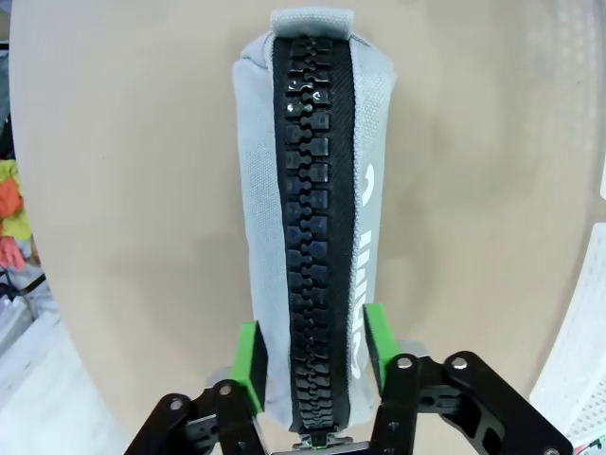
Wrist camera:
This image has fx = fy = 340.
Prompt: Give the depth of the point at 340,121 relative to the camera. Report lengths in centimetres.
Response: 10.2 centimetres

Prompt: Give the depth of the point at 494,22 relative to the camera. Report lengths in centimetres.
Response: 15.6 centimetres

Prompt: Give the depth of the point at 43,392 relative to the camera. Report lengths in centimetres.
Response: 94.4 centimetres

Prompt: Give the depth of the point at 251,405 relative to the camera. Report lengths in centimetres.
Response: 10.1 centimetres

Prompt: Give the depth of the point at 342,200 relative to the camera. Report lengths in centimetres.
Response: 10.6 centimetres

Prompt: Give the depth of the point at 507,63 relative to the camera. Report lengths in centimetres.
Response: 16.5 centimetres

